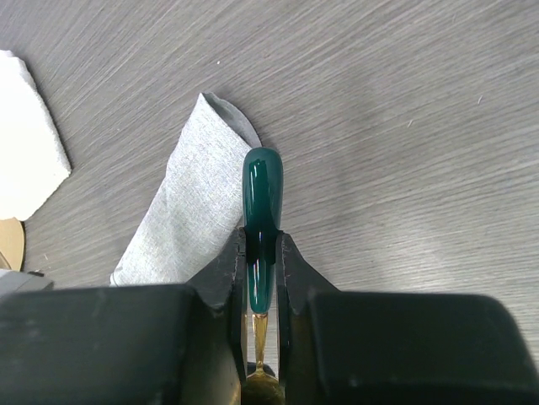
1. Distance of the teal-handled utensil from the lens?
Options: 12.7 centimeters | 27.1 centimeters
12.7 centimeters
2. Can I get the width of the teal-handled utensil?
1.4 centimeters
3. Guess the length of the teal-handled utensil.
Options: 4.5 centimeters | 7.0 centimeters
7.0 centimeters
